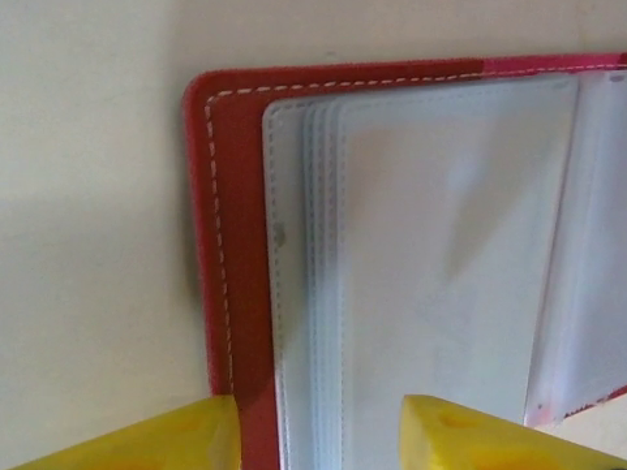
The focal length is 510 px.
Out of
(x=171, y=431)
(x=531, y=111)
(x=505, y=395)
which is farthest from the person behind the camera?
(x=505, y=395)

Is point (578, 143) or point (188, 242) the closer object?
point (188, 242)

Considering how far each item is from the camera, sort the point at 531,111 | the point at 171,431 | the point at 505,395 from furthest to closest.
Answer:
the point at 505,395 > the point at 531,111 > the point at 171,431

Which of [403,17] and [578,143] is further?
[578,143]

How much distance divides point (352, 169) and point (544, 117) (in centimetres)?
4.6

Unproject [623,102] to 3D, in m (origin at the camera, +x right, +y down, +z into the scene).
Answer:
(0.074, -0.032, 0.121)

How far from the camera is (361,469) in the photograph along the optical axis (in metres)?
0.11

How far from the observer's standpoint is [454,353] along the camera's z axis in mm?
115

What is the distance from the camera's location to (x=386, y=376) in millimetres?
107

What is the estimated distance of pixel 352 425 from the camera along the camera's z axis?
108 mm

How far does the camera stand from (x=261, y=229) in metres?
0.09

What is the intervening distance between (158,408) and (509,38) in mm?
101

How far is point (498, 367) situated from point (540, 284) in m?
0.02

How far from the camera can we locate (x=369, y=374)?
0.10m

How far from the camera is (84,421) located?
8.9 cm

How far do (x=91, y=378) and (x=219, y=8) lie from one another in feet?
0.21

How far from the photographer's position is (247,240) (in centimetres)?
8.8

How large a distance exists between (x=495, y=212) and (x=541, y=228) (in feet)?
0.05

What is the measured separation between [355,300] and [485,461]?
3.6cm

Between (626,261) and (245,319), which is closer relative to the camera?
(245,319)

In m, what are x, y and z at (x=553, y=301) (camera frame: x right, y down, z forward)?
(0.061, 0.017, 0.130)

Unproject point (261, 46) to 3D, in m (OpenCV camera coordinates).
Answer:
(-0.008, -0.031, 0.082)

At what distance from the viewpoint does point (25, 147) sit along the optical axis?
72 millimetres
